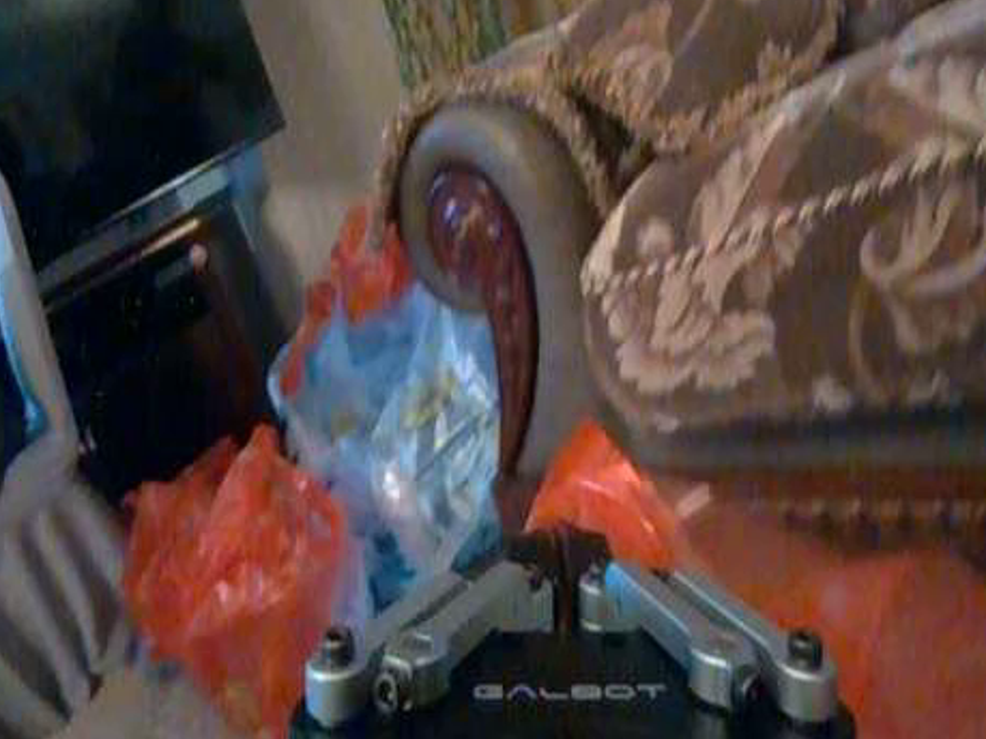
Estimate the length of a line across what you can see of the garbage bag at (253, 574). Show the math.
Actual size: about 38.0 cm
Edges: (162, 656), (336, 502)
Size in the image = sqrt((336 - 162)^2 + (656 - 502)^2) = 232 px
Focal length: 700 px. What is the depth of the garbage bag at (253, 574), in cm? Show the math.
Distance = focal length * actual size / size in the image = 700 * 38.0 / 232 = 114.7 cm
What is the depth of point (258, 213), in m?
2.403
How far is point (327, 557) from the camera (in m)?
1.118
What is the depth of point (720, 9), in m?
0.811
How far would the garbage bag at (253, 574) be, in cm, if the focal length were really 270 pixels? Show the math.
Distance = focal length * actual size / size in the image = 270 * 38.0 / 232 = 44.2 cm
